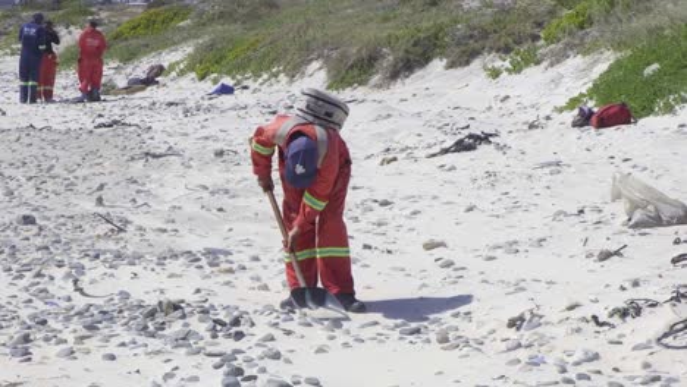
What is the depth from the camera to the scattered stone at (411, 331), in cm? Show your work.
Edge pixels: (398, 331), (421, 329)
True size parallel to the image plane ≈ 12.6 cm
Apparent size = √((421 − 398)² + (331 − 329)²) = 23 px
Focal length ≈ 2110 px
Depth = focal length × true size / apparent size = 2110 × 12.6 / 23 = 1155.9 cm
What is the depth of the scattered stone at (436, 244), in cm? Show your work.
Edge pixels: (422, 247), (446, 242)
True size parallel to the image plane ≈ 17.9 cm
Apparent size = √((446 − 422)² + (247 − 242)²) = 25 px
Depth = focal length × true size / apparent size = 2110 × 17.9 / 25 = 1510.8 cm
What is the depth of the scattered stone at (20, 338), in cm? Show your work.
Edge pixels: (10, 342), (31, 339)
True size parallel to the image plane ≈ 11.4 cm
Apparent size = √((31 − 10)² + (342 − 339)²) = 21 px
Depth = focal length × true size / apparent size = 2110 × 11.4 / 21 = 1145.4 cm
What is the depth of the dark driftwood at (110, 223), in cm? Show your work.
Edge pixels: (96, 212), (124, 232)
True size parallel to the image plane ≈ 28.9 cm
Apparent size = √((124 − 96)² + (232 − 212)²) = 34 px
Depth = focal length × true size / apparent size = 2110 × 28.9 / 34 = 1793.5 cm
